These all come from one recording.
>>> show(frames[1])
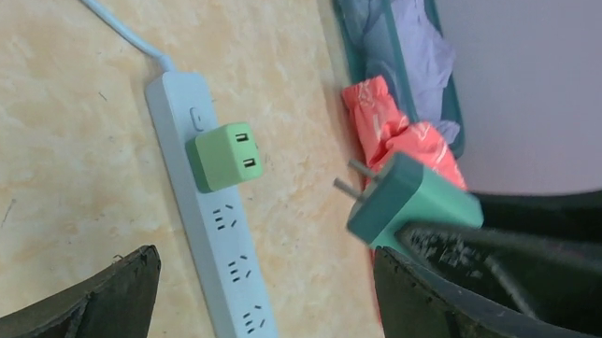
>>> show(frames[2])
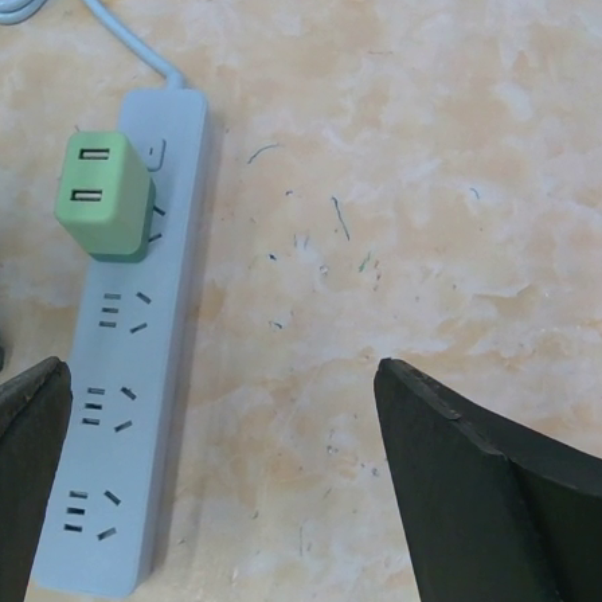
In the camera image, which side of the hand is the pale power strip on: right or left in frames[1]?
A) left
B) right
A
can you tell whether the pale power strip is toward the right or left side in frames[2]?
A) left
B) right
A
